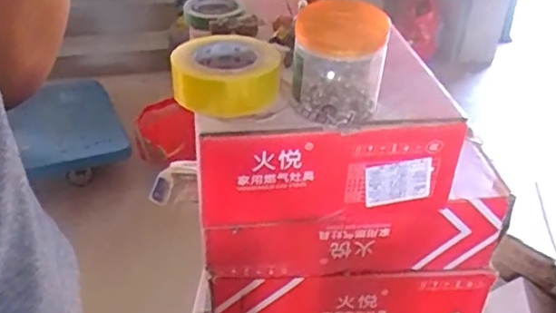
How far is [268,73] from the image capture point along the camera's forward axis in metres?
0.64

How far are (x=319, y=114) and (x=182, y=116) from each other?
1620 millimetres

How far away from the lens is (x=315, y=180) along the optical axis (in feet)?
2.22

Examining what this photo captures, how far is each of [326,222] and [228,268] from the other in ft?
0.50

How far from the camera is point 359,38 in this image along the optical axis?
611 mm

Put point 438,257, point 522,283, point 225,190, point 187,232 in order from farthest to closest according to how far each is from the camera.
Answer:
point 187,232 → point 522,283 → point 438,257 → point 225,190

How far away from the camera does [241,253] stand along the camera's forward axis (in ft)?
2.55

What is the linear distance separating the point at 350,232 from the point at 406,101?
0.19m

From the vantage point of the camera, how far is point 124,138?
2365mm

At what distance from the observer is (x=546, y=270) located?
4.952 ft

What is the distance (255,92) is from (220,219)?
156mm

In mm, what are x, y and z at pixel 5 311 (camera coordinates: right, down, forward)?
(-101, 57, 214)

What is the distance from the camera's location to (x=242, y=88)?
0.65 meters

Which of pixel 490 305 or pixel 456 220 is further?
pixel 490 305

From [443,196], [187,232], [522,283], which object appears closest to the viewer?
[443,196]

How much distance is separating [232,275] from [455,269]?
0.32m

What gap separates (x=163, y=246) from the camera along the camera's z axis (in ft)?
7.50

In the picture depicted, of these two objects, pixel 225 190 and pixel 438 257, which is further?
pixel 438 257

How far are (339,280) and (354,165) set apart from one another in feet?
0.76

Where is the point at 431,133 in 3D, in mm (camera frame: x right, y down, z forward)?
(174, -26, 662)

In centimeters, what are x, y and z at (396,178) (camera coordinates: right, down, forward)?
(14.0, 2.6, 68.8)

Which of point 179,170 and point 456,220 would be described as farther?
point 179,170

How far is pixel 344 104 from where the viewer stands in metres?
0.65
